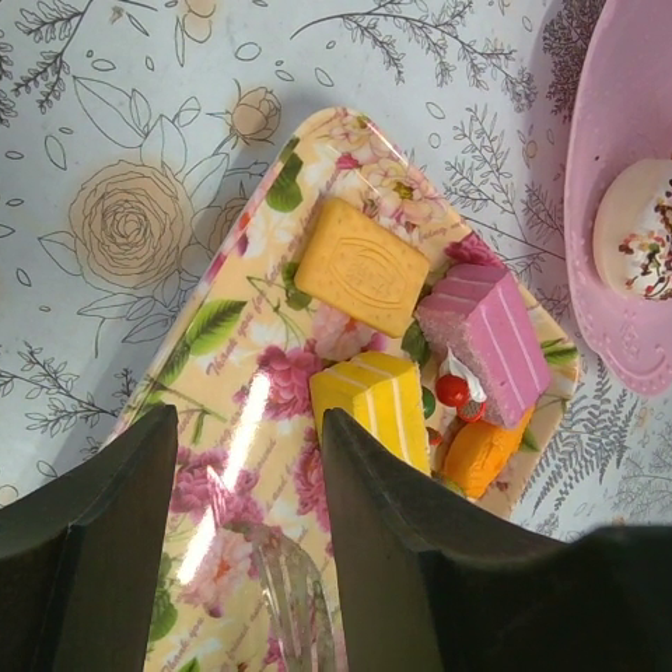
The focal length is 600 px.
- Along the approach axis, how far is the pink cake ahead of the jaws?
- 74 millimetres.
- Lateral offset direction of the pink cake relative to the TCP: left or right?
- Right.
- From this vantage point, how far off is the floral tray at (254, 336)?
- 214 millimetres.
